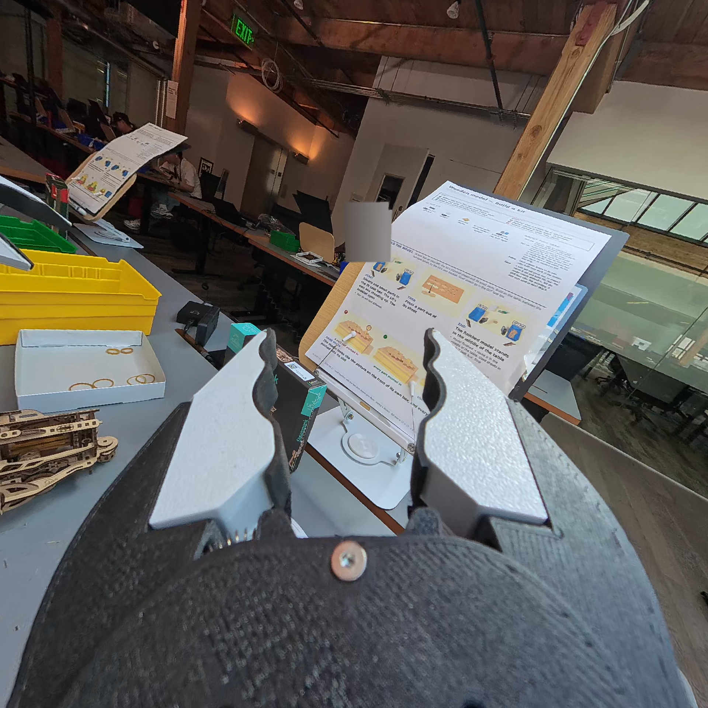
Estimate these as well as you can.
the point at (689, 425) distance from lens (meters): 4.28
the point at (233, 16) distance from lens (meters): 4.08
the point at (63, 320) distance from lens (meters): 0.53
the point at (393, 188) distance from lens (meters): 4.68
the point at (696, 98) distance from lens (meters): 2.58
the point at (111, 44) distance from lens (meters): 4.85
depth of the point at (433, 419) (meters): 0.08
